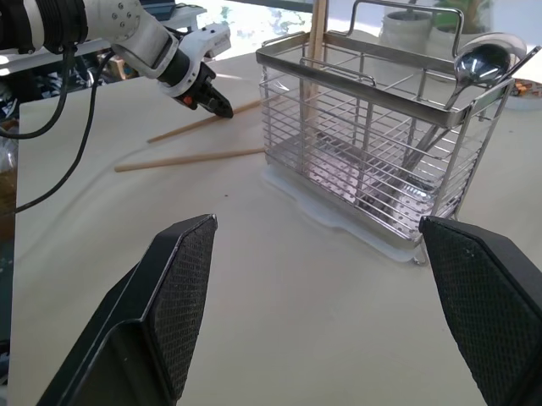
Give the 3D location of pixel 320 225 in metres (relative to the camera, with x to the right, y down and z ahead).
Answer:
(0.053, 0.023, 0.330)

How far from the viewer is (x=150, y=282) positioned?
63 millimetres

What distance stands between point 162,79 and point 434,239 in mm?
413

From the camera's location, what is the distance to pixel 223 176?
0.40 m

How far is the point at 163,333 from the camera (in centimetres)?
6.1

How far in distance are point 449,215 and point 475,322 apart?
237 millimetres

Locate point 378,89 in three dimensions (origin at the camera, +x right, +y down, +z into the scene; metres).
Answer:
(0.075, -0.076, 0.223)

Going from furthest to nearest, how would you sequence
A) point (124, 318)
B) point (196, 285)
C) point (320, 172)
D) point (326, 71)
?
point (320, 172)
point (326, 71)
point (196, 285)
point (124, 318)

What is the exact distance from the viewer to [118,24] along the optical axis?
33.5 centimetres

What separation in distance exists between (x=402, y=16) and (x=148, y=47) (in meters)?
0.46

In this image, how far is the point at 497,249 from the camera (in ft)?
0.23

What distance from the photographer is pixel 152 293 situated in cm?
6.1

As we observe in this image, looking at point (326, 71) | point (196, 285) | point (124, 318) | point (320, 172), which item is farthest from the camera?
point (320, 172)

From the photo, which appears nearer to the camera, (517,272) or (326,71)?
(517,272)

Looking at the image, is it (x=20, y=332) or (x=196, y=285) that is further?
(x=20, y=332)

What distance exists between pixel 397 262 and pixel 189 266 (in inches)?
9.94

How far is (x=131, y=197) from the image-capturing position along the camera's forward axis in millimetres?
381

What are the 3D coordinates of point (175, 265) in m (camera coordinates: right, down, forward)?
(-0.019, 0.013, 0.068)

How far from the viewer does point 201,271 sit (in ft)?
0.28

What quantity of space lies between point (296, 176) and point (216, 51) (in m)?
0.23

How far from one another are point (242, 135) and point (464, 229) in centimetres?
41.1

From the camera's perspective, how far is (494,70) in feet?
0.75

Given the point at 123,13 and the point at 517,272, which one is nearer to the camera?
the point at 517,272
